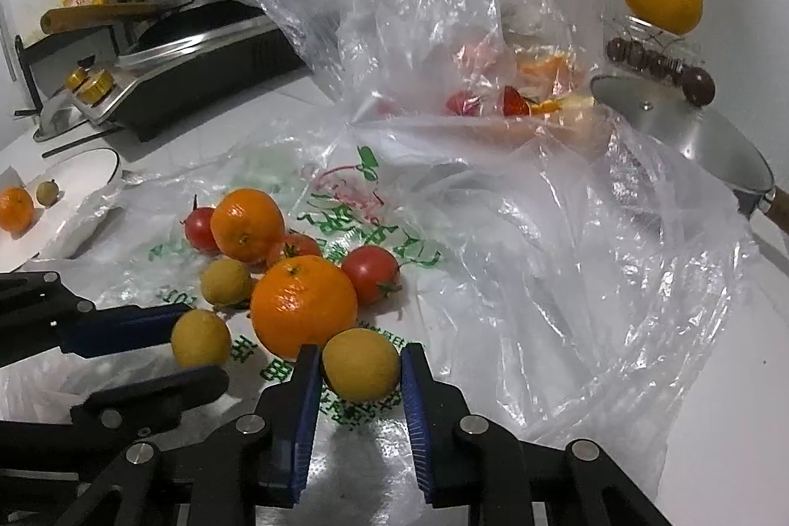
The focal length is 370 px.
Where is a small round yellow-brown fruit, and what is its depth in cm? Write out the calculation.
Pixel: (359, 361)
Opposite edges: (356, 328), (367, 400)
Apparent span = √((367 - 356)² + (400 - 328)²) = 73 px
Real span ≈ 2.3 cm
Distance = focal length × real span / apparent span = 370 × 2.3 / 73 = 11.7 cm
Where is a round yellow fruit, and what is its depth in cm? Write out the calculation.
Pixel: (225, 279)
Opposite edges: (220, 258), (230, 306)
Apparent span = √((230 - 220)² + (306 - 258)²) = 49 px
Real span ≈ 2.4 cm
Distance = focal length × real span / apparent span = 370 × 2.4 / 49 = 18.1 cm
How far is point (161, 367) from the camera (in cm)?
16.0
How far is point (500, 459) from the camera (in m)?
0.065
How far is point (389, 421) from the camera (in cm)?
13.7
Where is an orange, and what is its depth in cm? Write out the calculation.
Pixel: (303, 301)
Opposite edges: (252, 325), (350, 282)
Apparent span = √((350 - 252)² + (325 - 282)²) = 107 px
Real span ≈ 4.4 cm
Distance = focal length × real span / apparent span = 370 × 4.4 / 107 = 15.2 cm
